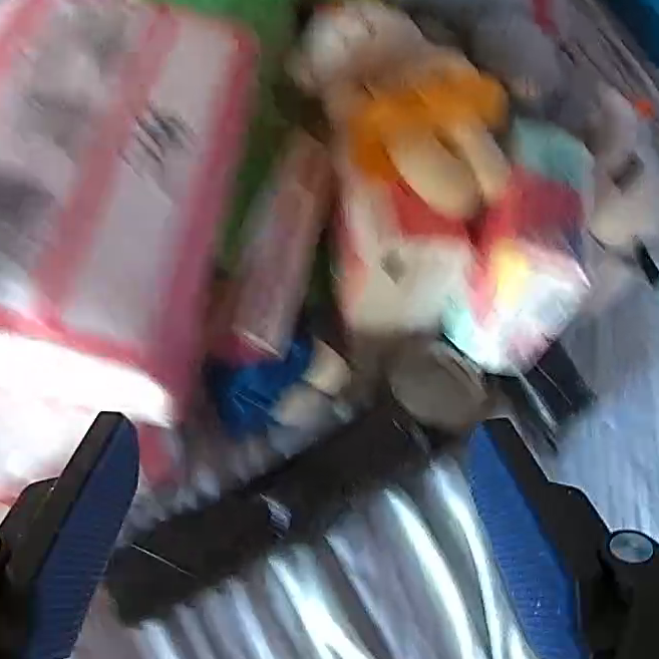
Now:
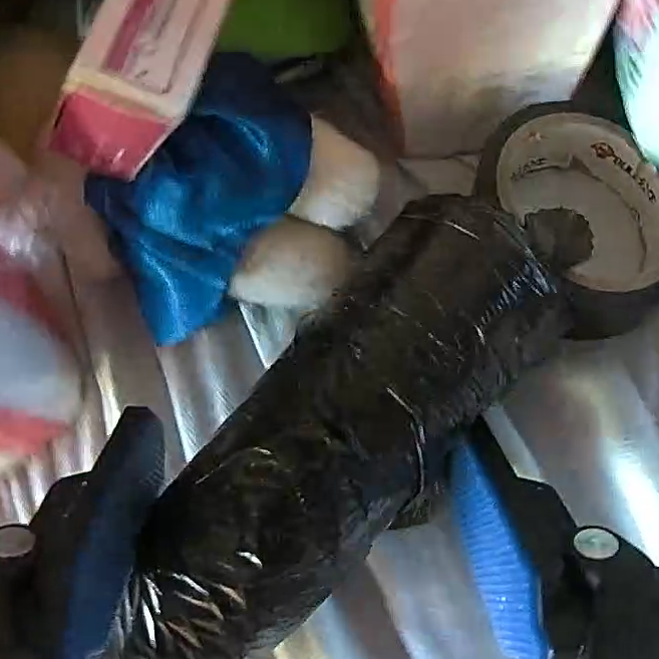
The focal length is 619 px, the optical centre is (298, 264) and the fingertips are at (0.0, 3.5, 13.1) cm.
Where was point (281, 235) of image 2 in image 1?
[296, 390]
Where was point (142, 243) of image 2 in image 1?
[235, 394]
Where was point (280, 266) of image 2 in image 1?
[295, 405]
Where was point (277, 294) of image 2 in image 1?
[292, 419]
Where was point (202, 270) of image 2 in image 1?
[262, 405]
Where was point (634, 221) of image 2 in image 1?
[462, 390]
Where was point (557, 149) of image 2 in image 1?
[426, 358]
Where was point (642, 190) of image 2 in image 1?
[466, 376]
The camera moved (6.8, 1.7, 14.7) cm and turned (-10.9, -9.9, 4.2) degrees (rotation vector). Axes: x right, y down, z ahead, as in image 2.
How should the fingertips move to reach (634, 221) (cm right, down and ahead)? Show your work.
Same point in image 1: (462, 390)
Lens distortion: too large to triangulate
Estimated depth ≈ 12.3 cm
Right of the camera ≈ 7.5 cm
Down from the camera ≈ -1.0 cm
From the fingertips = (right, down, depth) − fingertips = (7.5, -1.0, 12.3) − (0.0, 3.5, 13.1) = (7.5, -4.5, -0.8) cm
Would closing now pinch that exact spot? no
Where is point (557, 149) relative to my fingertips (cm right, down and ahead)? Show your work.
Same point in image 1: (426, 358)
Lens distortion: too large to triangulate
Estimated depth ≈ 12.6 cm
Right of the camera ≈ 5.7 cm
Down from the camera ≈ -2.5 cm
From the fingertips = (right, down, depth) − fingertips = (5.7, -2.5, 12.6) − (0.0, 3.5, 13.1) = (5.7, -6.0, -0.5) cm
Would closing now pinch that exact spot? no
